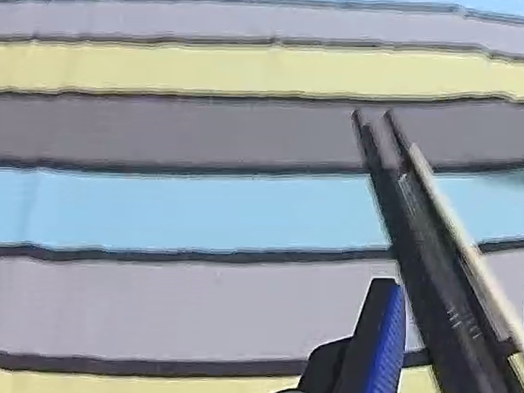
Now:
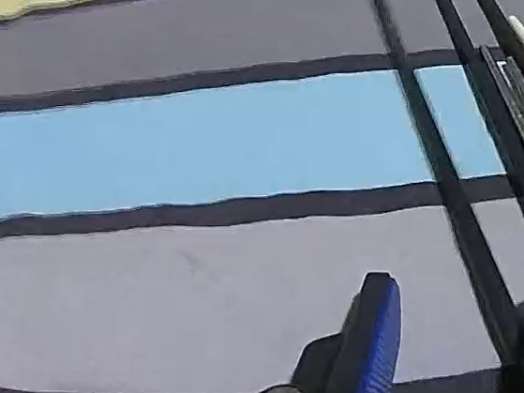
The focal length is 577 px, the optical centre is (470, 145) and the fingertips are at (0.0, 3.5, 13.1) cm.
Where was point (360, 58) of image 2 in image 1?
[314, 166]
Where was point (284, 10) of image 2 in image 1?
[262, 125]
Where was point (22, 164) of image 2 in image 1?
[84, 211]
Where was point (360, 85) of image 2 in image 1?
[314, 184]
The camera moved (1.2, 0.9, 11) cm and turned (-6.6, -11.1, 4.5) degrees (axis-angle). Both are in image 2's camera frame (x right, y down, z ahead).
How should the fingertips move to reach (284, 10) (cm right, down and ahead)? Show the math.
In image 1: (262, 125)
Lens distortion: large, but it has little effect on this depth
Corrected for the turn = (262, 125) rotated by (6.6, 11.1, -4.5) degrees = (377, 72)
Parallax in x = 377 - 284 = 93 px
Pixels from centre = 377 - 470 = -93 px
Depth = (focal length · move right - pixels from centre · move ahead) / parallax = (577 · 1.2 - (-93) · 11) / 93 = (692.4 - (-1023)) / 93 = 1715.4 / 93 = 18.4 cm
Right of the camera ≈ -6.3 cm
Down from the camera ≈ -4.5 cm
From the fingertips = (right, down, depth) - fingertips = (-6.3, -4.5, 18.4) - (0.0, 3.5, 13.1) = (-6.3, -8.0, 5.3) cm
Between the fingers? no
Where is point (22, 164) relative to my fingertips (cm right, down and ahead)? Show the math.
In image 1: (84, 211)
Lens distortion: too large to triangulate
Estimated depth ≈ 13.8 cm
Right of the camera ≈ -13.8 cm
Down from the camera ≈ 0.6 cm
From the fingertips = (right, down, depth) - fingertips = (-13.8, 0.6, 13.8) - (0.0, 3.5, 13.1) = (-13.8, -2.9, 0.7) cm
Between the fingers? no
